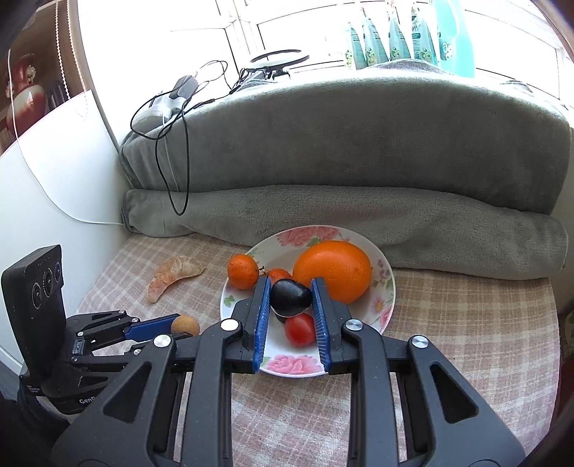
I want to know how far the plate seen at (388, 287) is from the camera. 0.19 m
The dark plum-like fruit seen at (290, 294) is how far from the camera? 0.11 m
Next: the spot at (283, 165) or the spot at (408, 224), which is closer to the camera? the spot at (408, 224)
